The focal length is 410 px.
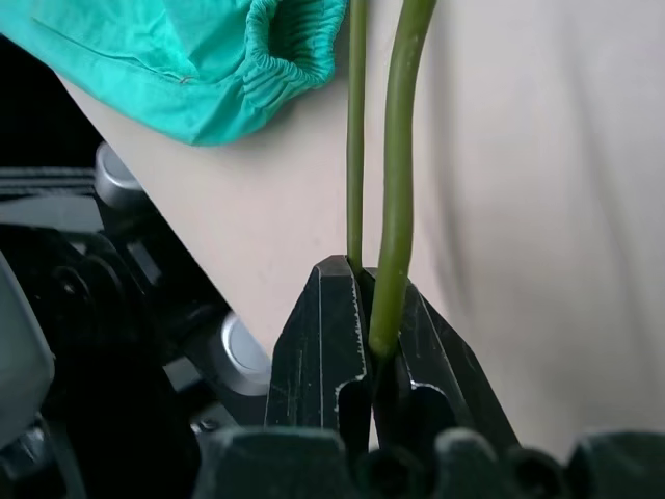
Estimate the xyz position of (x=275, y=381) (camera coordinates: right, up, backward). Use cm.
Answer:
(-0.8, -2.0, -6.3)

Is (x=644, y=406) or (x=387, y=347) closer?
(x=387, y=347)

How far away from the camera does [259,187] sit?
15.8 centimetres

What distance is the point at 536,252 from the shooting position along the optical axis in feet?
0.35

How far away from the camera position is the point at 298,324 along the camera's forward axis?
71mm

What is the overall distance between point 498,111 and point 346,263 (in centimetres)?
5.9

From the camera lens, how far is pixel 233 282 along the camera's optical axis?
17.9 centimetres

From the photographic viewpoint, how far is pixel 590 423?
105mm

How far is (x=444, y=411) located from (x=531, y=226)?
0.220ft

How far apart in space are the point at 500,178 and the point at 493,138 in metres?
0.01

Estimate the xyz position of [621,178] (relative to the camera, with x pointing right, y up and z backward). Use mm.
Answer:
(67, 16, -94)

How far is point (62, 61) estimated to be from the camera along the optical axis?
21.2cm

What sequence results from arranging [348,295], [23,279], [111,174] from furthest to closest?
[111,174] → [23,279] → [348,295]

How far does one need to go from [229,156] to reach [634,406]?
0.496ft

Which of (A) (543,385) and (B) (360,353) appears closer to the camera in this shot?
(B) (360,353)

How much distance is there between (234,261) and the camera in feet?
0.58

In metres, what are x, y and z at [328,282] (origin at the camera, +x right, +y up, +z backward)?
(0.000, -0.006, -0.077)

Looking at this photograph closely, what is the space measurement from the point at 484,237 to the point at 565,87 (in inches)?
1.62

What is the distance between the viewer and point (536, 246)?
10.7cm

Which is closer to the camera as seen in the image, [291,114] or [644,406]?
[644,406]

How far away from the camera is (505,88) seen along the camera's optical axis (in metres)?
0.10

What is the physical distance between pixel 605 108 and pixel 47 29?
258 mm

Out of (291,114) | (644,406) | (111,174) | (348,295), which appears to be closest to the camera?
(348,295)
